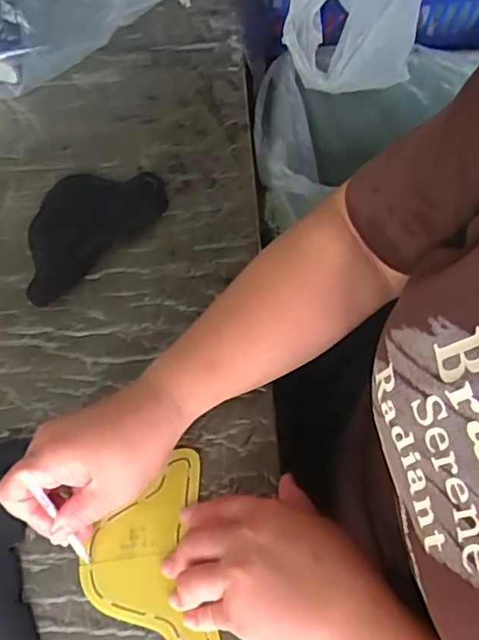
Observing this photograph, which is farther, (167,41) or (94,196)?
(167,41)

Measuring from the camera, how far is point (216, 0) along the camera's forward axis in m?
0.674

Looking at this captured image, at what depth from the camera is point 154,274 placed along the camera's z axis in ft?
1.705

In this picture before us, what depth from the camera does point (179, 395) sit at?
378 mm

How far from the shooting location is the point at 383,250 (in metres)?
0.400

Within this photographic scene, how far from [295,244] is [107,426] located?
0.180 m

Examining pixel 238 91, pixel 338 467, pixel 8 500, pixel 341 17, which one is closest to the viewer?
pixel 8 500

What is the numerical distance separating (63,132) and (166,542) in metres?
0.420

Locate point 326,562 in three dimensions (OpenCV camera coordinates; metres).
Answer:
(0.051, 0.143, 0.348)

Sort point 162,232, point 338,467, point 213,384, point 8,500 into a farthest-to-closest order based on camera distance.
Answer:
1. point 162,232
2. point 338,467
3. point 213,384
4. point 8,500

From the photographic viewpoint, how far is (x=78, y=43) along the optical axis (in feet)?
1.990

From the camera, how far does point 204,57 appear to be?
2.103ft

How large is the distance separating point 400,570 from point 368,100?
25.04 inches

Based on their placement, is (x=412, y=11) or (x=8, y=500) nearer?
(x=8, y=500)

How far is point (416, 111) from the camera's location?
854 millimetres

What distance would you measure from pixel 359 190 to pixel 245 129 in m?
0.226

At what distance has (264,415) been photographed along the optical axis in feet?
1.494

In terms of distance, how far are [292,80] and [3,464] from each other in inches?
23.59

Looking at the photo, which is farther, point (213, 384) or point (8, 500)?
point (213, 384)

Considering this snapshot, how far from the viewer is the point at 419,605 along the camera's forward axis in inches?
14.46

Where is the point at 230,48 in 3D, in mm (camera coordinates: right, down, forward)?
(-11, -303, 639)

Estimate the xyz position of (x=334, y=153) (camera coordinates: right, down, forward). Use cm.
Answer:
(14.6, -25.7, 89.7)

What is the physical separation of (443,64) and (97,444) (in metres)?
0.674
